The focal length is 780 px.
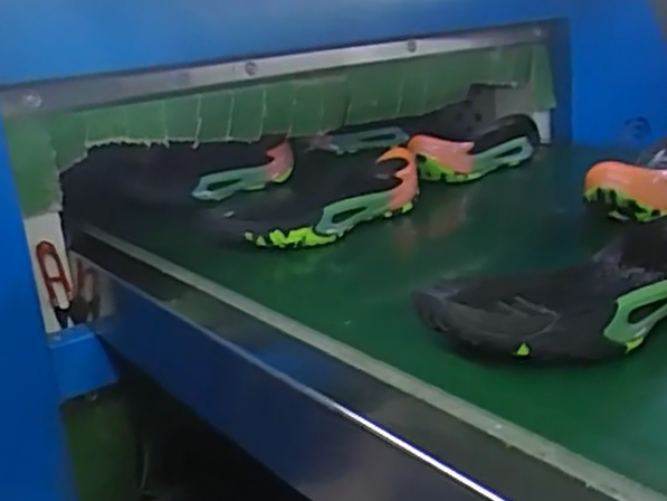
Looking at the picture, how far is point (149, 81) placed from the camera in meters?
0.785

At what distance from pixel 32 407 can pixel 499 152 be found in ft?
1.968

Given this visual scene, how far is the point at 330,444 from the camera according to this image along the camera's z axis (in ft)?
1.454

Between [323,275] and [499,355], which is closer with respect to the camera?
[499,355]

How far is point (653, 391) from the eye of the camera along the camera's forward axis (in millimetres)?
421

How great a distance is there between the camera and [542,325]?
43.7cm

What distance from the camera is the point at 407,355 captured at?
49.2 cm

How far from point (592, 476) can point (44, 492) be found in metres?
0.620

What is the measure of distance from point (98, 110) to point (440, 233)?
16.53 inches

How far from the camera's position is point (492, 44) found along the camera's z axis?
3.389ft

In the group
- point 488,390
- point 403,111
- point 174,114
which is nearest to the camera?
point 488,390

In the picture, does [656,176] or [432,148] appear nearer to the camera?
[656,176]

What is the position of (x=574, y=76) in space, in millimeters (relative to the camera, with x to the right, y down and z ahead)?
(347, -250, 1119)

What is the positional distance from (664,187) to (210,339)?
425mm

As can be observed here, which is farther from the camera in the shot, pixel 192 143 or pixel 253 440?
pixel 192 143

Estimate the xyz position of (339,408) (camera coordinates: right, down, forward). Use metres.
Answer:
(0.003, 0.086, 0.428)

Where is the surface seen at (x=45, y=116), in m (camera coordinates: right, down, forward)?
(-0.281, -0.130, 0.751)

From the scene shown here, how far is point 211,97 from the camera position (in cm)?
82.8

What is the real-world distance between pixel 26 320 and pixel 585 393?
54.9cm

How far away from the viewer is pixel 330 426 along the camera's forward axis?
438mm

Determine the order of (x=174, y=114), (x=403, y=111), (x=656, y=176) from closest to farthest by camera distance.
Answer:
(x=656, y=176) → (x=174, y=114) → (x=403, y=111)

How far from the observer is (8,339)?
29.92 inches

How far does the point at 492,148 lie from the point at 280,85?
268 millimetres
